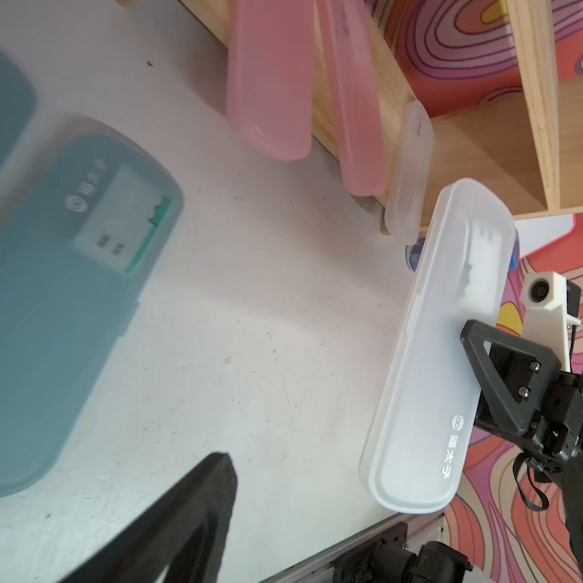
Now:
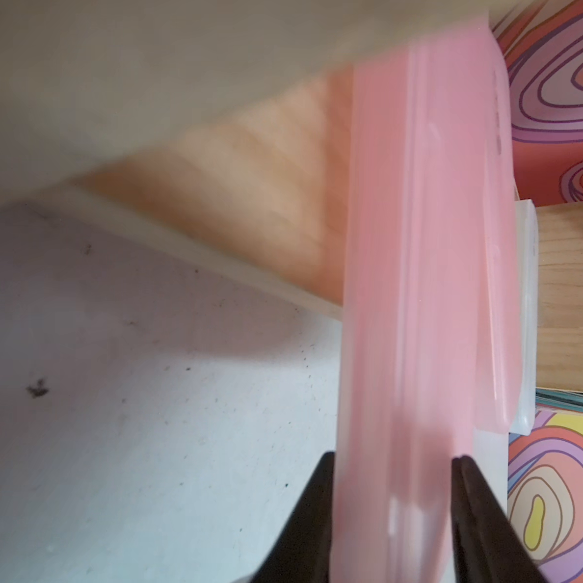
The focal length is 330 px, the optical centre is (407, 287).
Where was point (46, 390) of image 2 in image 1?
[150, 64]
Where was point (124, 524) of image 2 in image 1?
[171, 126]
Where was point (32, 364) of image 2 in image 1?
[147, 54]
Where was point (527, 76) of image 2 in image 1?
[424, 24]
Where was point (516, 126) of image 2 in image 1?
[428, 65]
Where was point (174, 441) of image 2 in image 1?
[189, 113]
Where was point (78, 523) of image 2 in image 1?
[158, 113]
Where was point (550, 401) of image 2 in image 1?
hidden
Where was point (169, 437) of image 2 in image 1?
[187, 110]
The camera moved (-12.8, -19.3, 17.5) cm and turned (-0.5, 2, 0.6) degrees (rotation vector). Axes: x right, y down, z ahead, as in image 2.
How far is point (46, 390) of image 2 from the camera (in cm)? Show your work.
In image 1: (150, 64)
Lens distortion: small, but non-square pixels can throw off triangulation
Estimated depth ~ 8.2 cm
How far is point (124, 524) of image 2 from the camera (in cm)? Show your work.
In image 1: (171, 126)
Lens distortion: small, but non-square pixels can throw off triangulation
Estimated depth ~ 9.6 cm
